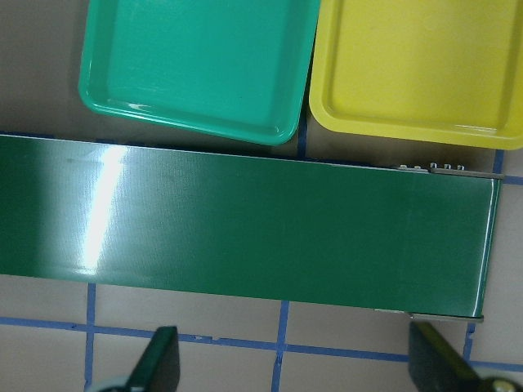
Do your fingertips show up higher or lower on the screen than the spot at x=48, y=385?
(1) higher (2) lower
(1) higher
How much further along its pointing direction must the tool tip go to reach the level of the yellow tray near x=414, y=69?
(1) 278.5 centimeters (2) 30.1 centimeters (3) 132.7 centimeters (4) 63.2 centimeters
(2) 30.1 centimeters
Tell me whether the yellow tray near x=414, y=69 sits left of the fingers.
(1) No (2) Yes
(1) No
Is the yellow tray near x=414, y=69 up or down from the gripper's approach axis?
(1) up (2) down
(1) up
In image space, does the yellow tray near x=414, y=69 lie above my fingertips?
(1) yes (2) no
(1) yes
